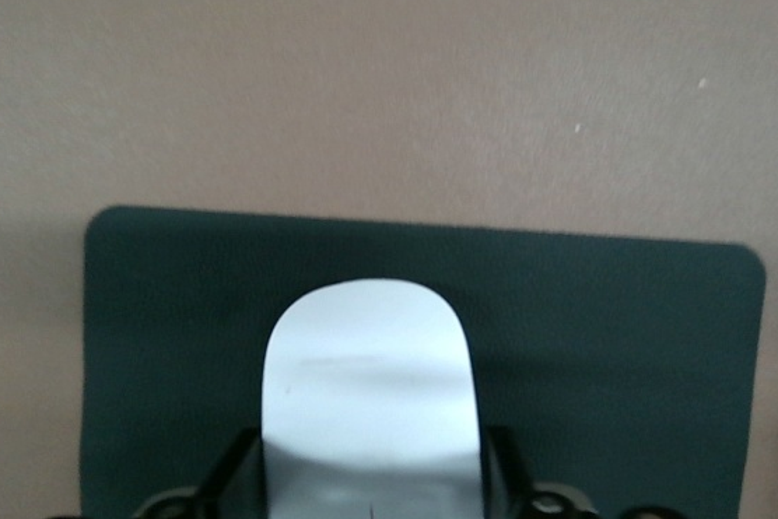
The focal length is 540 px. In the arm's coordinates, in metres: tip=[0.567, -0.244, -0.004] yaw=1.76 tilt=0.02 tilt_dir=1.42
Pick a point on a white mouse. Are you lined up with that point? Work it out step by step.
White mouse: at (370, 393)
Where the gripper would land: (377, 450)
Gap right in the picture ≈ 0.000 m
Gap up in the picture ≈ 0.025 m
Picture right, in the arm's axes = (cos(yaw), sin(yaw)) = (cos(1.76), sin(1.76)) = (-0.188, 0.982)
Picture up, in the arm's axes = (-sin(yaw), cos(yaw)) = (-0.982, -0.188)
Move = gap right * picture right + gap up * picture up = 0.000 * (-0.188, 0.982) + 0.025 * (-0.982, -0.188) = (-0.025, -0.005) m
Goal = tip + move = (0.567, -0.244) + (-0.025, -0.005) = (0.542, -0.249) m
Distance to move = sqrt((-0.025)^2 + (-0.005)^2) = 0.025 m
Lined up (within 0.02 m)? 0.025 >= 0.02, so no
